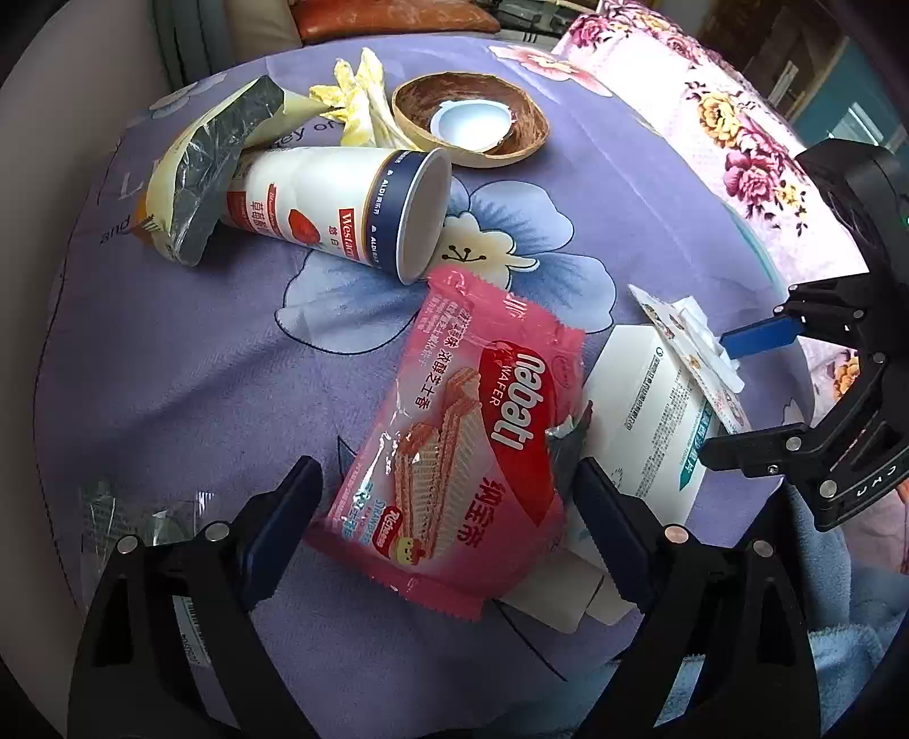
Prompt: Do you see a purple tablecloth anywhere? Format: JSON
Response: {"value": true}

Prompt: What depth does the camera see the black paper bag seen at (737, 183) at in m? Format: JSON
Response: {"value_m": null}

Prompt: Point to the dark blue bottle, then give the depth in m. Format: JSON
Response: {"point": null, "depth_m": null}

